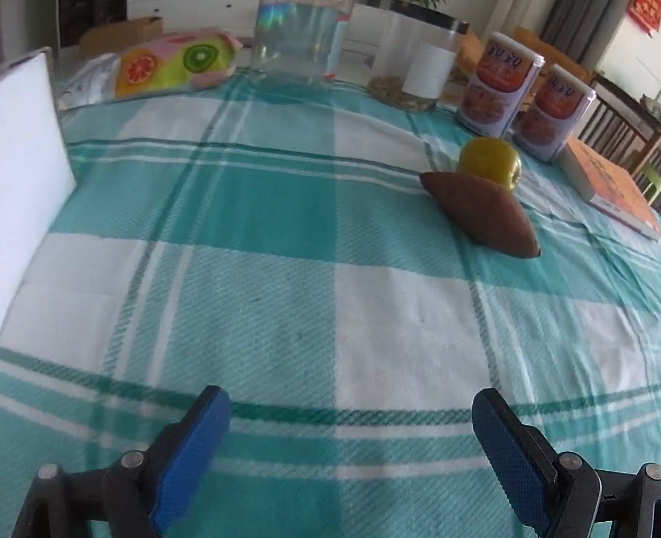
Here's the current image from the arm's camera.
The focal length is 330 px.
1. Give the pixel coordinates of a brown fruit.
(x=481, y=214)
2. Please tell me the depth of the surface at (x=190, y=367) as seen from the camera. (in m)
The depth is 0.122 m.
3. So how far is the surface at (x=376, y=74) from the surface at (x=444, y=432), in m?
0.338 m or so.
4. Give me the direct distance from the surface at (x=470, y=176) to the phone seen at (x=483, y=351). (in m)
I can't see the phone here.
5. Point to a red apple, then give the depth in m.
The camera can't see the red apple from here.
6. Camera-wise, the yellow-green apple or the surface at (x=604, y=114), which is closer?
The yellow-green apple is closer to the camera.
